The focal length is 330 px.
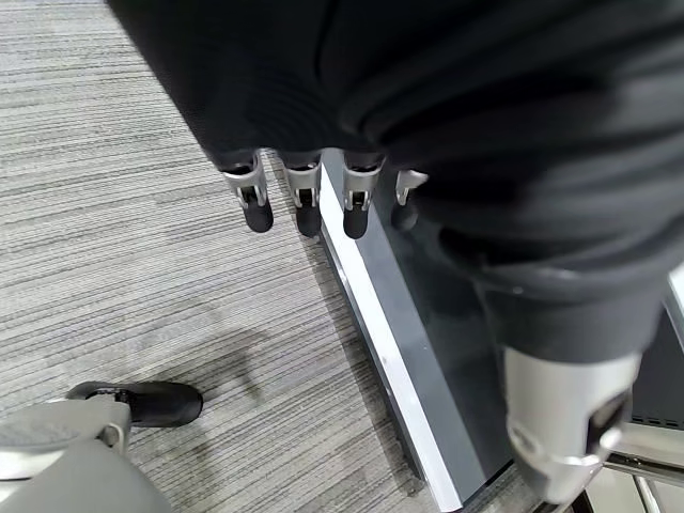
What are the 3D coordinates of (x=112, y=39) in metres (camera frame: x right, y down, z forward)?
(-0.424, -0.426, 0.596)

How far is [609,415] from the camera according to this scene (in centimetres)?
6.1

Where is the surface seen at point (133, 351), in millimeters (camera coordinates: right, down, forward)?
(-336, 118, 521)

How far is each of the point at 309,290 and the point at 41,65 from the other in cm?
58.4

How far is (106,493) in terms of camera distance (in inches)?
7.71

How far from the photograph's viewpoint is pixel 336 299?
668 millimetres

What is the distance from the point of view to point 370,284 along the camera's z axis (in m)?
0.531

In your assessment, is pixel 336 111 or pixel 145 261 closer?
pixel 336 111

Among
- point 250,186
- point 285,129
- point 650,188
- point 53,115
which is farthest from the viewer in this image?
point 53,115

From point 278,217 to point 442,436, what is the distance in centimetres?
48.5

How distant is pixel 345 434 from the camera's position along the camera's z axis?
24.52 inches

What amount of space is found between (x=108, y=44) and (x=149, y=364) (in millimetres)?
570

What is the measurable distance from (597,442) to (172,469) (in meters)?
0.608

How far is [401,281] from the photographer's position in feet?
1.830

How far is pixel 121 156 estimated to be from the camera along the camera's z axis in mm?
566

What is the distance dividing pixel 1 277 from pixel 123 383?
22.8 centimetres

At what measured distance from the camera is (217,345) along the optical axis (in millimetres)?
568

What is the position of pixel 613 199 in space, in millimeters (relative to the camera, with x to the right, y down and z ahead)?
(36, -10, 45)

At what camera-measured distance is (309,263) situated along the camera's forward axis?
0.660 m

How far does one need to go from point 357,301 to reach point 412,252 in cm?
13.7

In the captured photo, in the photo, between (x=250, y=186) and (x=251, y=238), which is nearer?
(x=250, y=186)

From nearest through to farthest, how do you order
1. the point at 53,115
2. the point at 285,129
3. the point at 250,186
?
the point at 285,129, the point at 250,186, the point at 53,115

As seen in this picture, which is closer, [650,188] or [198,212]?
[650,188]
